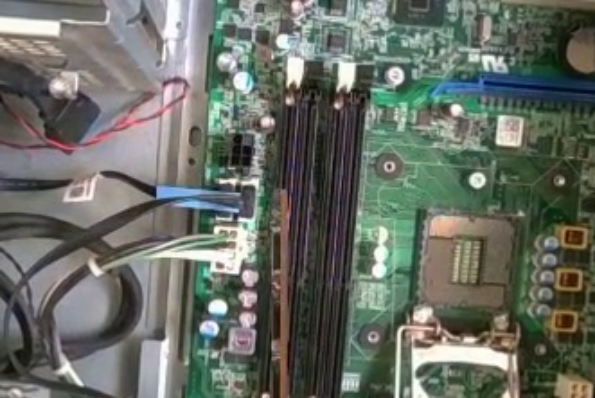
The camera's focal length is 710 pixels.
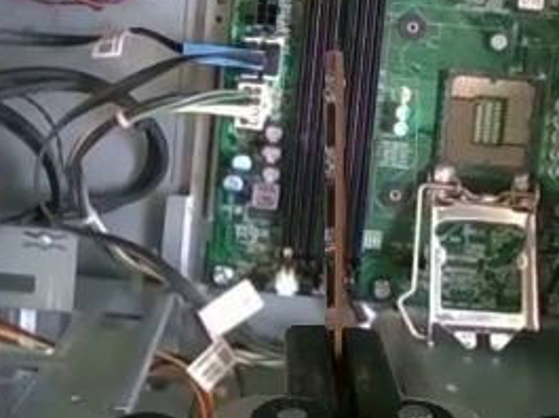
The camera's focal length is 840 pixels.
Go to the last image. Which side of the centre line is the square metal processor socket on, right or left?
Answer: right
